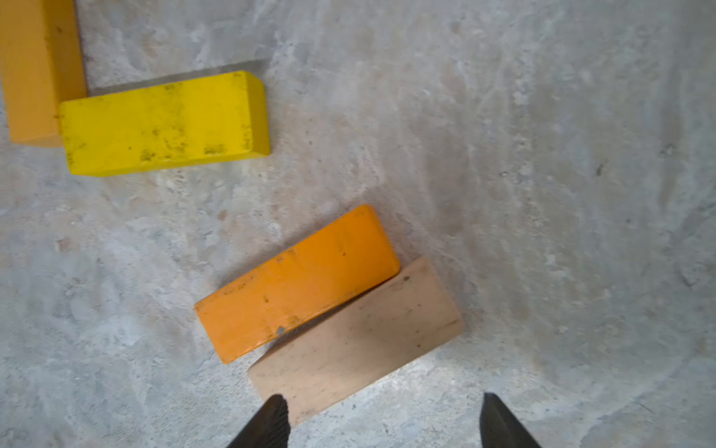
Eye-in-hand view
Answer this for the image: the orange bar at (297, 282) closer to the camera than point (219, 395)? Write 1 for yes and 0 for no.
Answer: 1
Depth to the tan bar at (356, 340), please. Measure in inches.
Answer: 4.9 inches
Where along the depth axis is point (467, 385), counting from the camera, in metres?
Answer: 0.131 metres
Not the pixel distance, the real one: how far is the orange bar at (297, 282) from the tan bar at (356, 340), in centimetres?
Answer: 3.3 centimetres
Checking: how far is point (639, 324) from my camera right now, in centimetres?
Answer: 11.3 centimetres
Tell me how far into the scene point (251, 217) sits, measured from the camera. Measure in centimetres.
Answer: 14.8 centimetres
